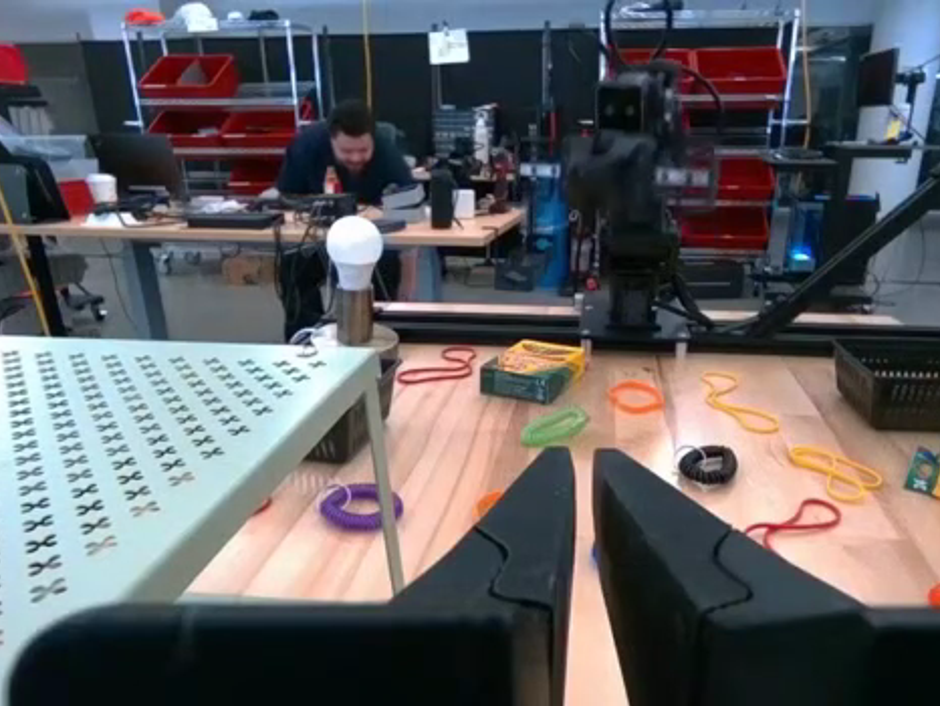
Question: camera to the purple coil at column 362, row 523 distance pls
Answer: I'd estimate 42.5 cm.

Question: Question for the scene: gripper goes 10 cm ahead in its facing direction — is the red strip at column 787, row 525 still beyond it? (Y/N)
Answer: Y

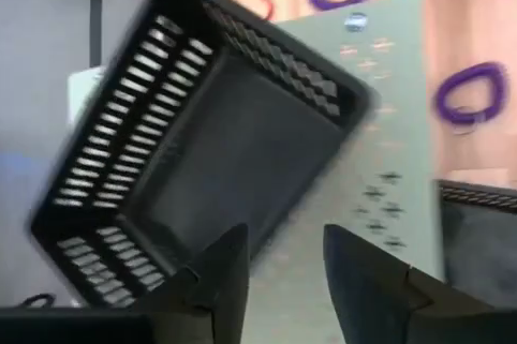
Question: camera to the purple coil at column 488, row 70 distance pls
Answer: I'd estimate 27.6 cm.

